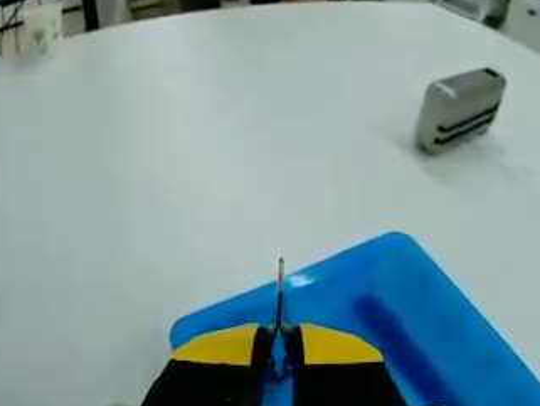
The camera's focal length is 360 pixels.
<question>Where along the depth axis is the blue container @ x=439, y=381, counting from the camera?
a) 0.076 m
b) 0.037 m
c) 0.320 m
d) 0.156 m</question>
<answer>d</answer>
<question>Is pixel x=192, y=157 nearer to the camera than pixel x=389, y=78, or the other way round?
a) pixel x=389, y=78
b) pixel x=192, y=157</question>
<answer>b</answer>
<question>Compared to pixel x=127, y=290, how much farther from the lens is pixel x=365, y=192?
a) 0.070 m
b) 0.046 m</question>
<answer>a</answer>
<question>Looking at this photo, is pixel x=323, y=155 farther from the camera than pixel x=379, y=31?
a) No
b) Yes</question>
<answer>a</answer>
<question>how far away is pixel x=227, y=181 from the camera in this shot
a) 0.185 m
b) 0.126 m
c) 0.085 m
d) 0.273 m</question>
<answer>d</answer>
